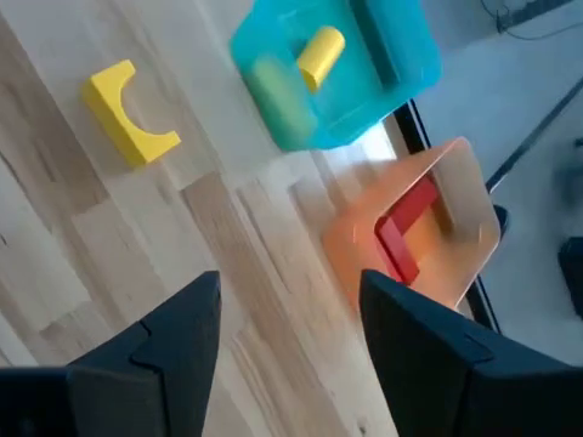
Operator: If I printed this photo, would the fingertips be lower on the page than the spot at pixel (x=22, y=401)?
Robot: no
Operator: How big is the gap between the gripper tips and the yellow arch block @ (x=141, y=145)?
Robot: 17.4 centimeters
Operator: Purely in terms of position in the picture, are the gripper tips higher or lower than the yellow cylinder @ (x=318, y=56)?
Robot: lower
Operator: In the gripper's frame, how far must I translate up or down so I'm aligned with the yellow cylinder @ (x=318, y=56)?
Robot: up by 6.9 centimeters
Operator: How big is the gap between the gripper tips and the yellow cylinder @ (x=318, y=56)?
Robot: 28.3 centimeters
